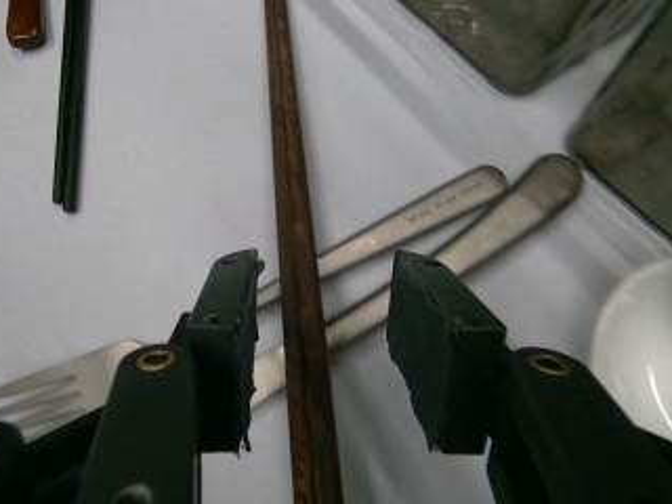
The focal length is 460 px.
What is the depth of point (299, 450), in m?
0.106
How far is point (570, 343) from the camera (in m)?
0.134
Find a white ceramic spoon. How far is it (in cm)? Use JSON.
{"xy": [664, 347], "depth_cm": 12.3}
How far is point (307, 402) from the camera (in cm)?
12.0
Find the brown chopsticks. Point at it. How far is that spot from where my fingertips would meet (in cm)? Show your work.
Where the fingertips would meet: at (315, 279), depth ≈ 11.2 cm
Brown chopsticks: at (297, 229), depth ≈ 15.1 cm
Ahead = object depth - fingertip depth = 15.1 - 11.2 = 3.9 cm
Right of the fingertips ≈ -0.3 cm
Down from the fingertips ≈ -1.4 cm
Total distance = √(ahead² + right² + down²) = √(3.9² + (-0.3)² + (-1.4)²) = 4.2 cm
